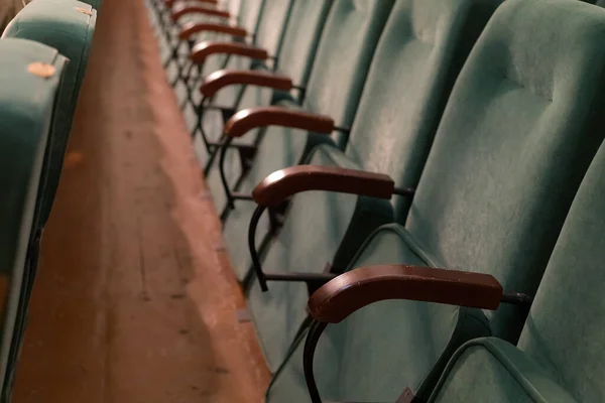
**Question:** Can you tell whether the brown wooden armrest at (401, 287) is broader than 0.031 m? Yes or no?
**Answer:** yes

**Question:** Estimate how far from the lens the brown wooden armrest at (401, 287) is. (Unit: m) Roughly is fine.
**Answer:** ~1.4 m

